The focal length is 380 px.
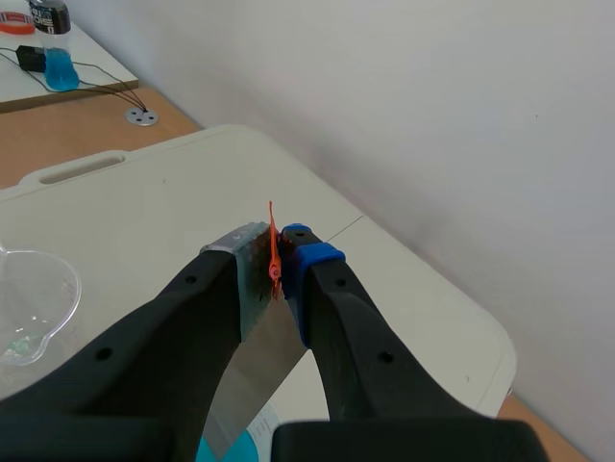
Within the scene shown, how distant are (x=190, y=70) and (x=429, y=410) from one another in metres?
0.958

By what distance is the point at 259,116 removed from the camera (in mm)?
803

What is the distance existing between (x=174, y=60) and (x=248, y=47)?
26.5 cm

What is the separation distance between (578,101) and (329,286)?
20.14 inches

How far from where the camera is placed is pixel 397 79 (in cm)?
58.0

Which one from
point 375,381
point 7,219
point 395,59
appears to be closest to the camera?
point 375,381

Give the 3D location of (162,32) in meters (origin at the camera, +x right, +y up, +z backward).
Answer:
(-0.355, 0.462, -0.876)

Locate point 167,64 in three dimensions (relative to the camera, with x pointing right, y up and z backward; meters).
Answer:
(-0.359, 0.403, -0.918)

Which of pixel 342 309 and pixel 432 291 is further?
pixel 432 291

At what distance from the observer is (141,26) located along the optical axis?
91.4cm

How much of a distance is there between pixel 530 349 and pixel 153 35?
1053mm

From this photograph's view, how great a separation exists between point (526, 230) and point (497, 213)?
0.156ft

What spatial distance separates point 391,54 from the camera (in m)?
0.568

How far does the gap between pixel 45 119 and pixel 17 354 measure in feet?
2.275

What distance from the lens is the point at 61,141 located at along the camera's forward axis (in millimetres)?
779

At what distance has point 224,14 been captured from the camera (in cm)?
73.5

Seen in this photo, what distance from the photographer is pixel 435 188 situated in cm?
62.1

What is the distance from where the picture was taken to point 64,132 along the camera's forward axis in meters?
0.799

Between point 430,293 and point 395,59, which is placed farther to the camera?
point 395,59

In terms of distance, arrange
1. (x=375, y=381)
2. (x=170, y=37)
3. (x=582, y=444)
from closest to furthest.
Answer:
1. (x=375, y=381)
2. (x=582, y=444)
3. (x=170, y=37)

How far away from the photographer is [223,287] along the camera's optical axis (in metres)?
0.095

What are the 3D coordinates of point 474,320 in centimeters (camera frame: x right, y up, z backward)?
(20.4, -11.6, -47.5)

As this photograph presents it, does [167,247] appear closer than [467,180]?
Yes
